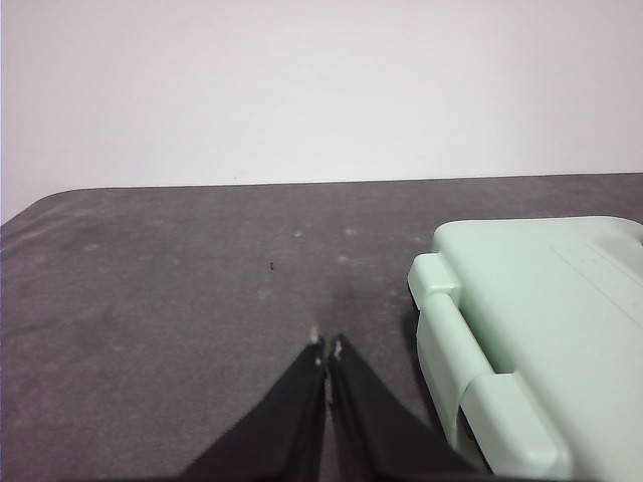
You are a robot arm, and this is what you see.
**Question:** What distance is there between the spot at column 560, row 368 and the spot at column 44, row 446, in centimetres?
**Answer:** 29.1 centimetres

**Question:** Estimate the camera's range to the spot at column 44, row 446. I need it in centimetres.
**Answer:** 27.5 centimetres

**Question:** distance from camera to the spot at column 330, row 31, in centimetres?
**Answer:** 64.3 centimetres

